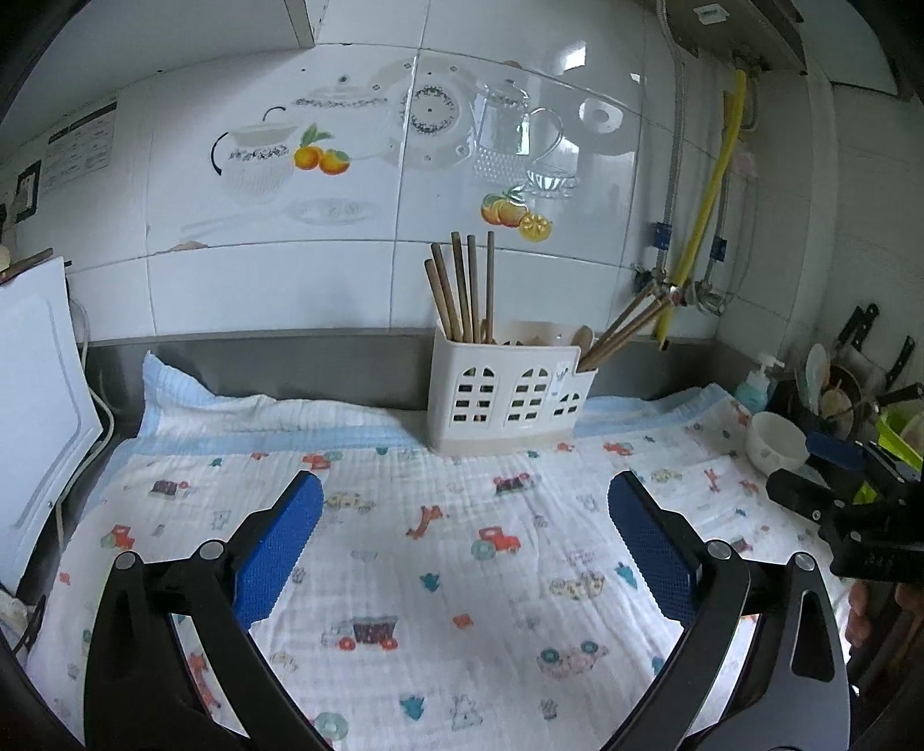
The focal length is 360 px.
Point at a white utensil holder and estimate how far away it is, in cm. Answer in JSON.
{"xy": [495, 397], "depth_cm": 37.3}
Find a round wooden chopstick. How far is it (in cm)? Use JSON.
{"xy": [454, 332], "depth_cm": 32.5}
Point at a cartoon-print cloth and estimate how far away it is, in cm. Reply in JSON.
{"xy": [457, 603], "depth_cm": 23.3}
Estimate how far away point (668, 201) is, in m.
0.418
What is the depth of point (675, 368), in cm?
58.7
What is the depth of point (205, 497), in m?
0.272
